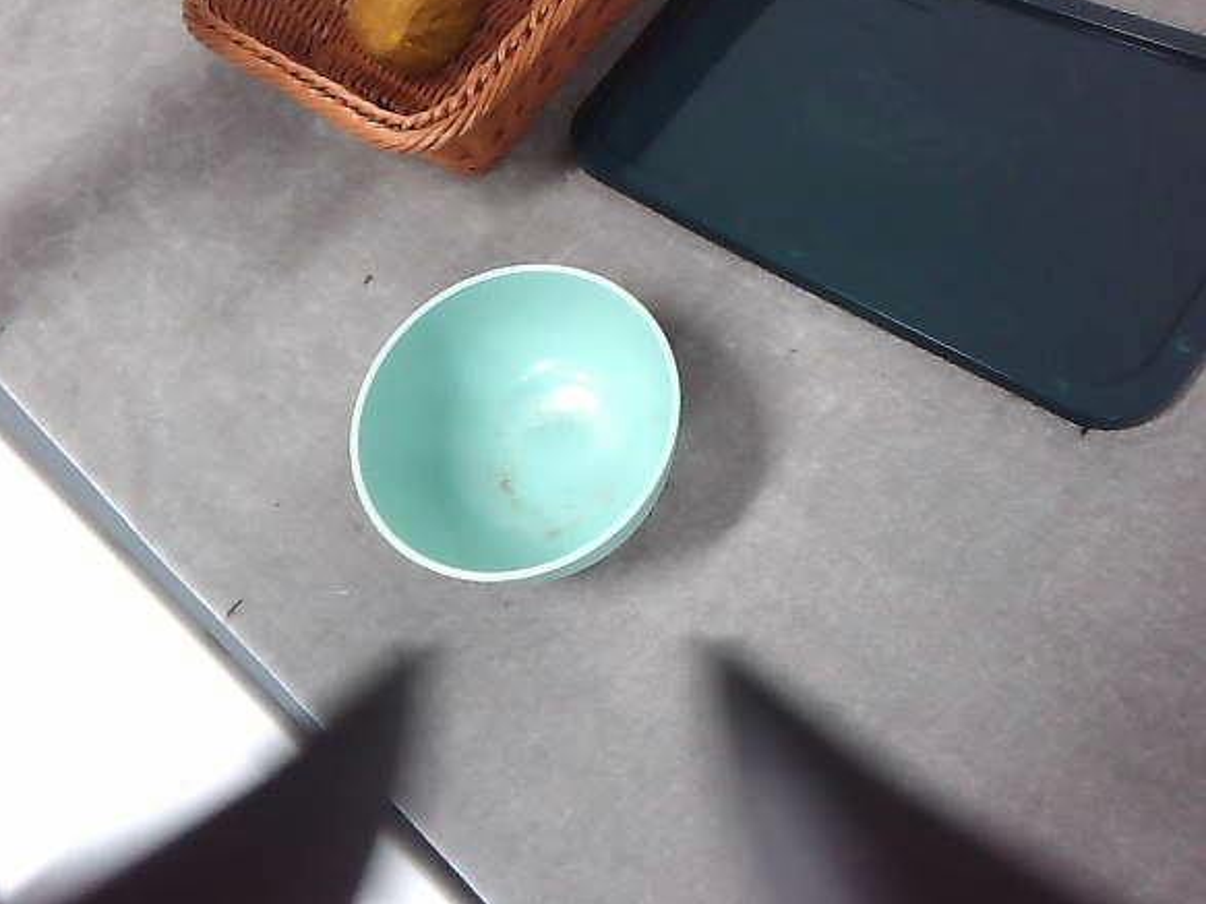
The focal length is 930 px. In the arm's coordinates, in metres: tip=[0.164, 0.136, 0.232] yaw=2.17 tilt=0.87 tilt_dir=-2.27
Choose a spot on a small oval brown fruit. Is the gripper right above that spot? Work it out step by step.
Small oval brown fruit: at (416, 3)
Where the gripper would land: (755, 814)
Error right in the picture ≈ -0.114 m
Error up in the picture ≈ 0.338 m
Picture right, in the arm's axes = (cos(yaw), sin(yaw)) = (cos(2.17), sin(2.17)) = (-0.564, 0.826)
Picture up, in the arm's axes = (-sin(yaw), cos(yaw)) = (-0.826, -0.564)
Move = error right × picture right + error up × picture up = -0.114 × (-0.564, 0.826) + 0.338 × (-0.826, -0.564) = (-0.215, -0.285) m
Goal = tip + move = (0.164, 0.136) + (-0.215, -0.285) = (-0.051, -0.149) m
Distance to move = √((-0.215)² + (-0.285)²) = 0.357 m
Lined up (within 0.02 m)? 0.357 ≥ 0.02, so no
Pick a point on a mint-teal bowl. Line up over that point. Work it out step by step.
Mint-teal bowl: at (514, 423)
Where the gripper would land: (755, 814)
Error right in the picture ≈ -0.083 m
Error up in the picture ≈ 0.148 m
Picture right, in the arm's axes = (cos(yaw), sin(yaw)) = (cos(2.17), sin(2.17)) = (-0.564, 0.826)
Picture up, in the arm's axes = (-sin(yaw), cos(yaw)) = (-0.826, -0.564)
Move = error right × picture right + error up × picture up = -0.083 × (-0.564, 0.826) + 0.148 × (-0.826, -0.564) = (-0.075, -0.152) m
Goal = tip + move = (0.164, 0.136) + (-0.075, -0.152) = (0.089, -0.016) m
Distance to move = √((-0.075)² + (-0.152)²) = 0.169 m
Lined up to begin with (within 0.02 m)? 0.169 ≥ 0.02, so no
